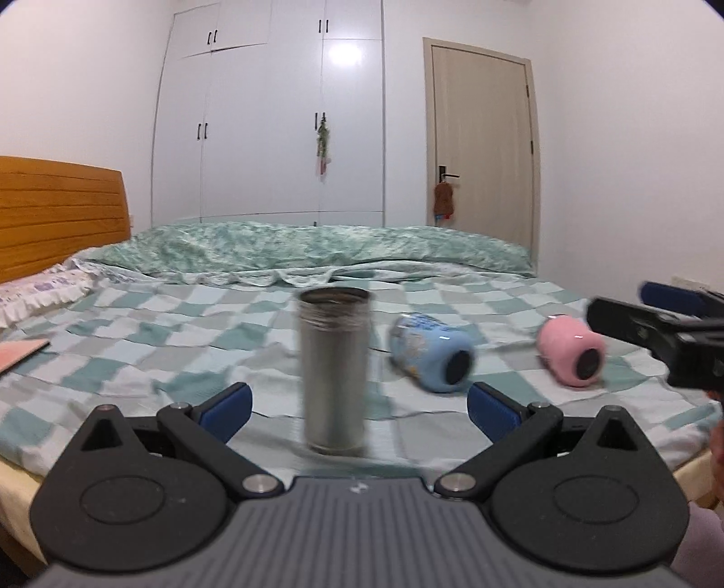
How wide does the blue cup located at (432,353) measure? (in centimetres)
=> Close to 8.1 centimetres.
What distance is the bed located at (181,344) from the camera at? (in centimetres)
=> Looks like 53.7 centimetres.
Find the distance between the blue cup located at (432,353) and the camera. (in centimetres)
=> Looks like 38.3 centimetres.
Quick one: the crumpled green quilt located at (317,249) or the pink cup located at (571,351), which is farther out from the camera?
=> It would be the crumpled green quilt.
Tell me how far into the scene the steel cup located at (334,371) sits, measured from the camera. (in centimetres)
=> Approximately 25.7 centimetres.
